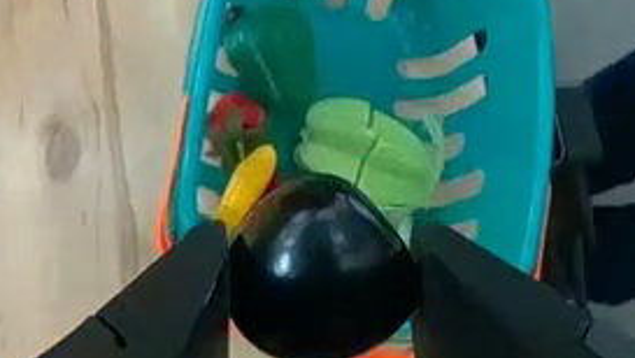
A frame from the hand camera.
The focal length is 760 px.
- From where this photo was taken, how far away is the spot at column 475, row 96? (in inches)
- 16.0 inches
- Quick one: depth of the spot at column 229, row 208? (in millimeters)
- 365 millimeters
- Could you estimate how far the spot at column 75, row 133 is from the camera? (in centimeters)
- 38.2 centimeters
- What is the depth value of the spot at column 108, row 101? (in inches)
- 15.4 inches
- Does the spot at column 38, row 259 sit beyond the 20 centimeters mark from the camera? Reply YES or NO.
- YES
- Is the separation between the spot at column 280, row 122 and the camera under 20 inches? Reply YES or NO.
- YES
